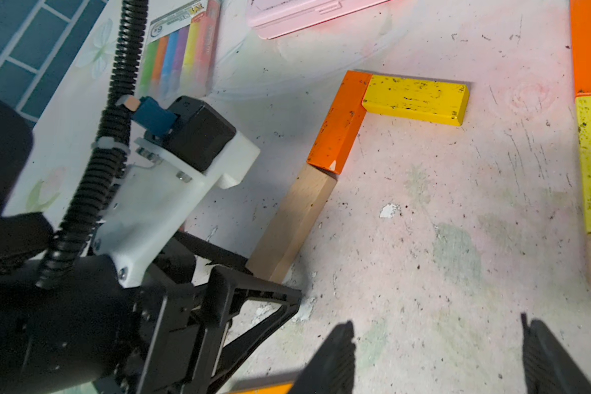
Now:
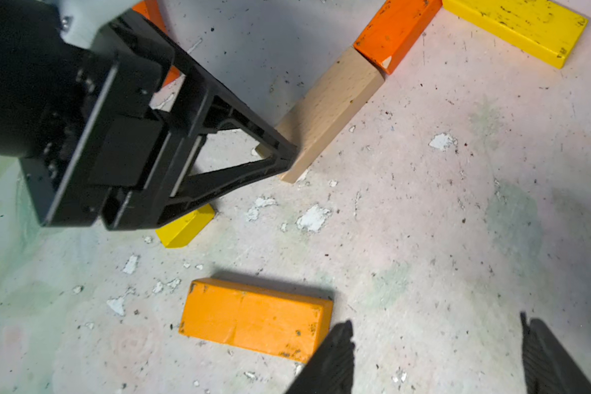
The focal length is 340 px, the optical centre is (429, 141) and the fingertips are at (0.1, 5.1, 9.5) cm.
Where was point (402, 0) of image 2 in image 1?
[334, 117]
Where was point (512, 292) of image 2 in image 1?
[469, 312]
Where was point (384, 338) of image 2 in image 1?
[377, 391]
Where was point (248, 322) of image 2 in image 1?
out of view
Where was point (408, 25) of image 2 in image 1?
[342, 133]
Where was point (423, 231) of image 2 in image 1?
[389, 287]
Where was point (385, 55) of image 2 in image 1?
[330, 161]
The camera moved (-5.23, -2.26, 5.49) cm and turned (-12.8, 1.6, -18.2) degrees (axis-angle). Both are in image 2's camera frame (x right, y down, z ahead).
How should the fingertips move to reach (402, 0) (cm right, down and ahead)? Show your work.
Same point in image 1: (334, 117)
Lens distortion: small
Without the rotation = (334, 117) rotated by (12.8, -1.6, 18.2) degrees = (344, 6)
Parallax in x = 344 - 402 = -58 px
Pixels from centre = 344 - 429 = -85 px
Depth = (focal length * move right - pixels from centre * move ahead) / parallax = (340 * (-5.23) - (-85) * 5.49) / (-58) = (-1778.2 - (-466.65)) / (-58) = -1311.55 / (-58) = 22.6 cm
Right of the camera ~ -1.8 cm
Down from the camera ~ -8.8 cm
Offset = (right, down, depth) - fingertips = (-1.8, -8.8, 22.6) - (0.1, 5.1, 9.5) = (-1.9, -13.9, 13.1) cm
Would closing now pinch that exact spot? no
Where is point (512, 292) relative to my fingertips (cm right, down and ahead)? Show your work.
Same point in image 1: (469, 312)
Lens distortion: small
Without the rotation = (469, 312) rotated by (12.8, -1.6, 18.2) degrees = (417, 228)
Parallax in x = 417 - 512 = -95 px
Pixels from centre = 417 - 429 = -12 px
Depth = (focal length * move right - pixels from centre * move ahead) / parallax = (340 * (-5.23) - (-12) * 5.49) / (-95) = (-1778.2 - (-65.88)) / (-95) = -1712.32 / (-95) = 18.0 cm
Right of the camera ~ 4.4 cm
Down from the camera ~ 7.4 cm
Offset = (right, down, depth) - fingertips = (4.4, 7.4, 18.0) - (0.1, 5.1, 9.5) = (4.3, 2.3, 8.5) cm
Would closing now pinch that exact spot? no
